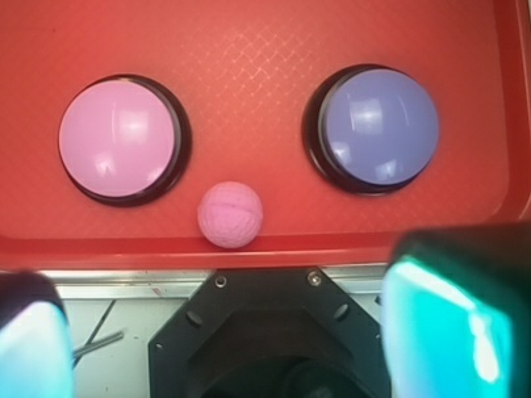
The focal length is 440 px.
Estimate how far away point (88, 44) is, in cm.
29.6
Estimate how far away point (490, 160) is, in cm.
29.6
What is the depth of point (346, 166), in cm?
26.4
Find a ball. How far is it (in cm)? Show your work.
Location: (230, 214)
Endpoints: (230, 181), (230, 247)
Size in the image = 247 − 181 = 66 px
Actual size ≈ 3.9 cm
Distance from the camera = focal length × actual size / size in the image = 440 × 3.9 / 66 = 26.0 cm
